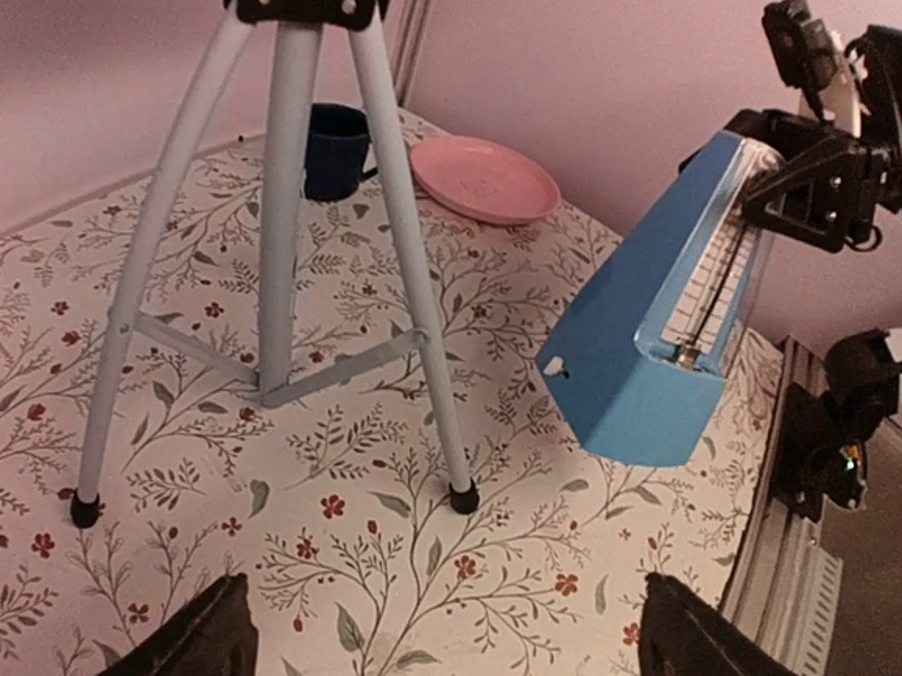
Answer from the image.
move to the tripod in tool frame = left: 5.3 cm; up: 12.8 cm; forward: 13.5 cm
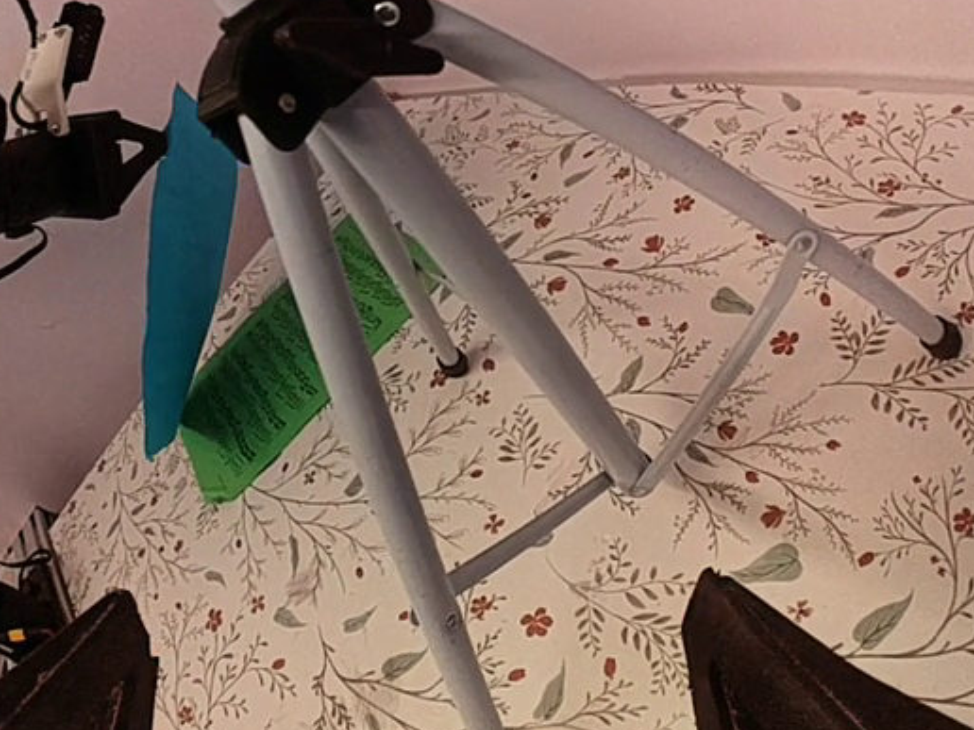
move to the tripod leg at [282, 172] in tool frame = left: 3.0 cm; up: 5.3 cm; forward: 7.6 cm
